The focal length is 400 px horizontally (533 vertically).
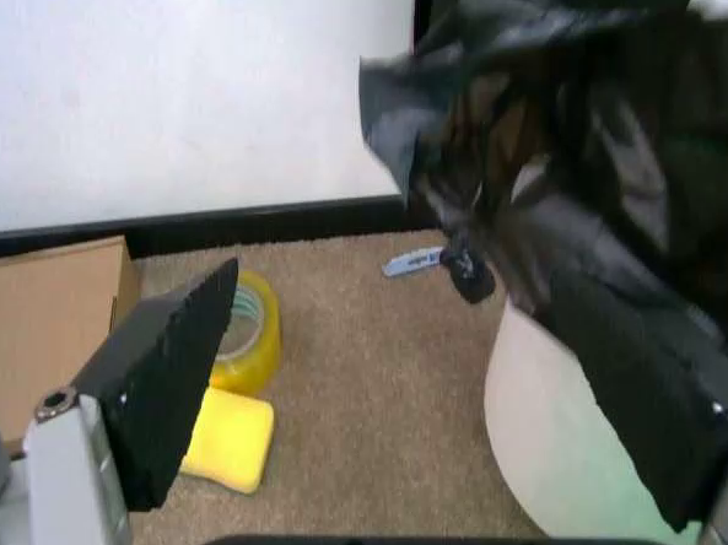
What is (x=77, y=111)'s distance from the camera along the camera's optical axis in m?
0.437

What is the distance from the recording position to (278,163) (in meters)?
0.523

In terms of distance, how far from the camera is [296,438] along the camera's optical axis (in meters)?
0.441

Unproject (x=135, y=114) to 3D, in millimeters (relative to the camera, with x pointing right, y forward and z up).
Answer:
(-263, 452, 137)

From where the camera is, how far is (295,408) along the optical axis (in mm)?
459

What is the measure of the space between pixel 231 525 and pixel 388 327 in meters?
0.251

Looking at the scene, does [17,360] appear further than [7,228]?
No

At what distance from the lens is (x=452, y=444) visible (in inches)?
17.56

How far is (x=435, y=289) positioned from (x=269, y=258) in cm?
23.8

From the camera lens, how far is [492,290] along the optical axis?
55.0 centimetres

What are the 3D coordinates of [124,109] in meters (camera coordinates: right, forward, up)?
(-0.273, 0.447, 0.139)

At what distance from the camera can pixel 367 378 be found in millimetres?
484

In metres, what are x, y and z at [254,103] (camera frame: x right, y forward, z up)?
(-0.129, 0.470, 0.151)

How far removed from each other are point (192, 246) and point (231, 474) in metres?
0.267

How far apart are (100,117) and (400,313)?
403 millimetres

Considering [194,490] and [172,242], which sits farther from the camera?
[172,242]

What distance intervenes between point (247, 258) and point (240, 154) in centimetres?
11.5

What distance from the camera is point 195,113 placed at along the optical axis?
464 mm

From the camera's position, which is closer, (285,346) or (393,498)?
(393,498)

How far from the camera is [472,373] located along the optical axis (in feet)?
1.621

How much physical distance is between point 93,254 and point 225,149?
0.187 meters
